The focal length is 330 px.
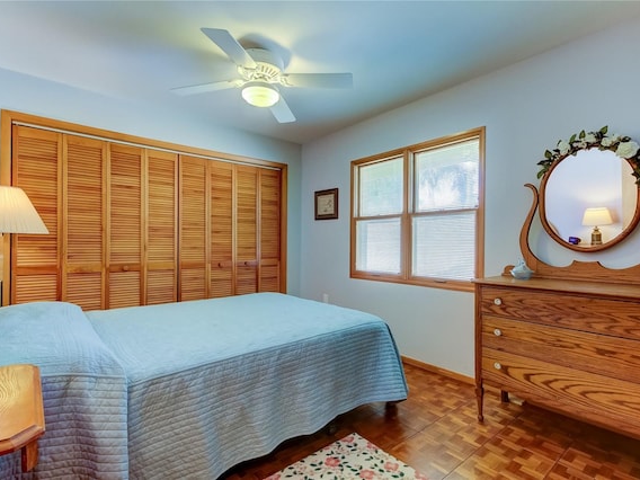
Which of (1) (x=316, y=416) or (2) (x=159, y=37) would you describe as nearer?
(1) (x=316, y=416)

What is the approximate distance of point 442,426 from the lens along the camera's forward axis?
2.06 m

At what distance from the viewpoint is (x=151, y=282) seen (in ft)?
11.1

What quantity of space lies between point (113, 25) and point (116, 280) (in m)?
2.12

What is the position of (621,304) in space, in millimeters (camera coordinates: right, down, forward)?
(1445, 310, 1526)

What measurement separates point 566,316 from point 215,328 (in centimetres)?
195

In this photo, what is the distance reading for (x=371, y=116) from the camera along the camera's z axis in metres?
3.45

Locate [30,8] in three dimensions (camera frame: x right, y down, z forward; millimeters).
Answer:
(-1613, -1297, 1936)

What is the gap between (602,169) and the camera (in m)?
1.98

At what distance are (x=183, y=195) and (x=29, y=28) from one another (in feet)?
5.60

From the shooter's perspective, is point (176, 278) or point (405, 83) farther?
point (176, 278)

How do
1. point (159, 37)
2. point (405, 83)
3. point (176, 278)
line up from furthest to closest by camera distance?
point (176, 278)
point (405, 83)
point (159, 37)

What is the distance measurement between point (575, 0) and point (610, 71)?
53 centimetres

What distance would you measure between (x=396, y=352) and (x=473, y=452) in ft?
2.23

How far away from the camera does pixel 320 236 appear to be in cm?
421

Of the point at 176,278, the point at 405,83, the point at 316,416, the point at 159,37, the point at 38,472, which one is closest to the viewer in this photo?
the point at 38,472

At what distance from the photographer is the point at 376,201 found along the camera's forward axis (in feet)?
11.8

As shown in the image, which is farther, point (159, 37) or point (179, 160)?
point (179, 160)

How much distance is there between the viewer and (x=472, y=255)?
2.72 m

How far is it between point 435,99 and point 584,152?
50.6 inches

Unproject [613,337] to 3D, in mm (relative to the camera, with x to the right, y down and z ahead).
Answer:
(1427, 473, 1549)

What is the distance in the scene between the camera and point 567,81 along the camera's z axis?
2.15 m

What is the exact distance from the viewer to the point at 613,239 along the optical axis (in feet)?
6.30
